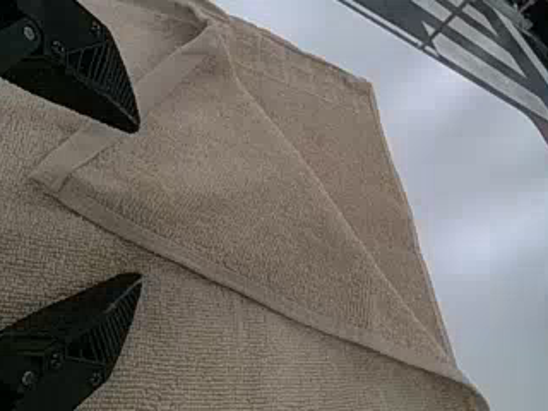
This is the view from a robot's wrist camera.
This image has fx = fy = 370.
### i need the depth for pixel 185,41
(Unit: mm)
roughly 302 mm

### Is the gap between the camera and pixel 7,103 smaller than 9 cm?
no

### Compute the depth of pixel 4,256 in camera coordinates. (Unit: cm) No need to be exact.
roughly 17 cm

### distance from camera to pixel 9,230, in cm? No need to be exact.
roughly 18 cm

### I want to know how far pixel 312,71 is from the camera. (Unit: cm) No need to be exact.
roughly 38 cm

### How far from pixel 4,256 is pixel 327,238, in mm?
roughly 185 mm

